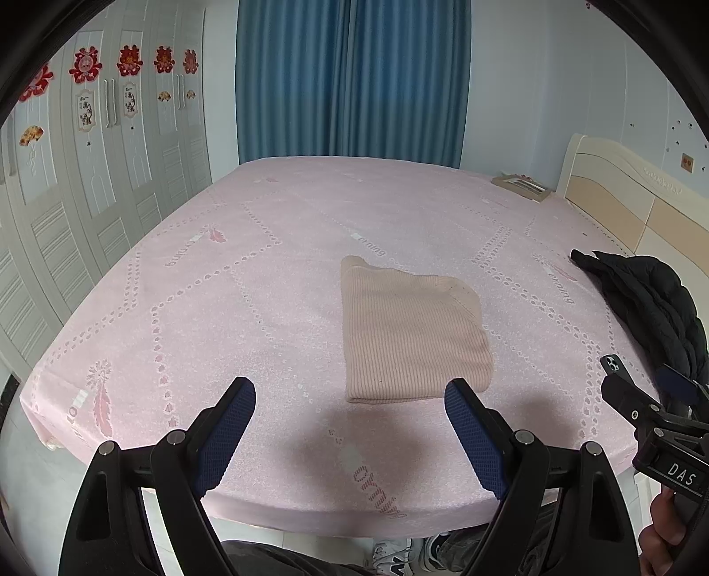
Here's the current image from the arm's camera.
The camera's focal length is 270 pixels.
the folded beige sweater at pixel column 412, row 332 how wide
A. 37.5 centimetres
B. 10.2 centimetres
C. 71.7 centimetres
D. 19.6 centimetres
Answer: D
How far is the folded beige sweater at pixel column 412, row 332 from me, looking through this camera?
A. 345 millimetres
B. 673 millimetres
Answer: A
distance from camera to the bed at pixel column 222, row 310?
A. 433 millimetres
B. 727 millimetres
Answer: A
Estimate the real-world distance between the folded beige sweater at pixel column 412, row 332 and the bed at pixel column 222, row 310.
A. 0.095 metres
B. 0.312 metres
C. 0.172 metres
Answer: B
